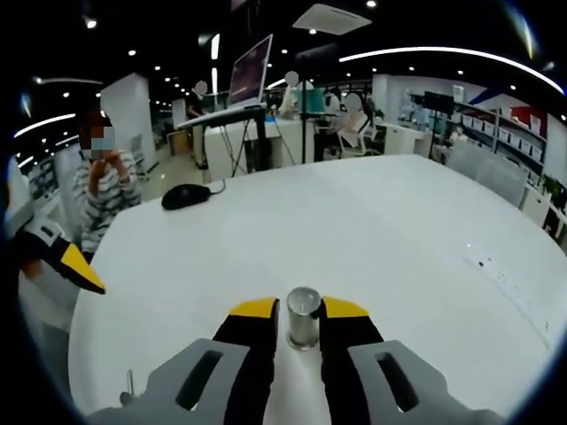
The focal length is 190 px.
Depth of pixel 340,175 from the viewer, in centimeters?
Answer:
44.2 cm
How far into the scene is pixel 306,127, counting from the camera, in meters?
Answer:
1.830 m
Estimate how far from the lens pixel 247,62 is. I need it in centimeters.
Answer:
49.4 cm
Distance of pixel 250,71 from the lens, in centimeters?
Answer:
48.0 cm
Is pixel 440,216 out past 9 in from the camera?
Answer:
Yes
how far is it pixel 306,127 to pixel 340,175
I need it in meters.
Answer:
1.619 m
